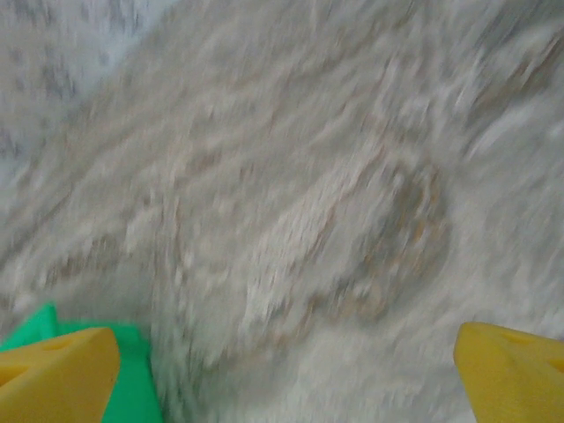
**how much do we shift the wrist sideways to center the fingers on the green bin seen at (132, 388)
Options: left 0.107 metres | right 0.107 metres**
left 0.107 metres

**How much up or down, in tool terms, separates the jaws' aim from the green bin seen at (132, 388)?
Options: up 0.144 metres | down 0.144 metres**
down 0.144 metres

